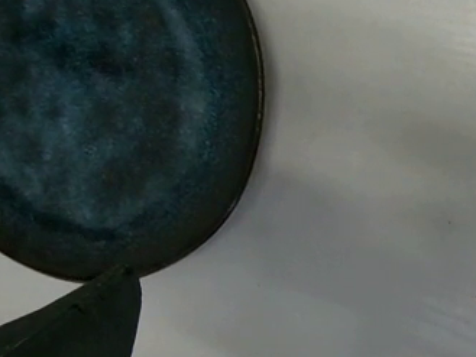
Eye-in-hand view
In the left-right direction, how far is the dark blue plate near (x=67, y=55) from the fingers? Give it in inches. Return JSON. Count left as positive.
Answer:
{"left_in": 4.1}
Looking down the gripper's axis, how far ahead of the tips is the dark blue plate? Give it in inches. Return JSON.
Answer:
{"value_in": 4.9}
